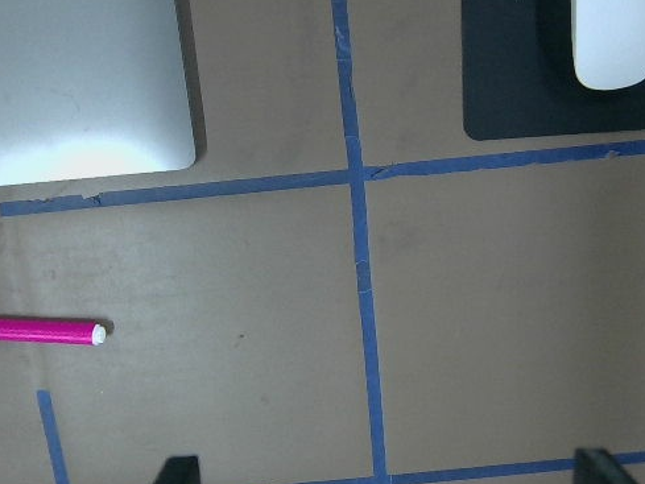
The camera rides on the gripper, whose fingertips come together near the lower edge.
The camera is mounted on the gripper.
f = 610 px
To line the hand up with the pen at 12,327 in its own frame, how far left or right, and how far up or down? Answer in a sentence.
Go 244 mm to the left and 31 mm down.
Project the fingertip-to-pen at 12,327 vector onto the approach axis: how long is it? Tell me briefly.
About 273 mm.
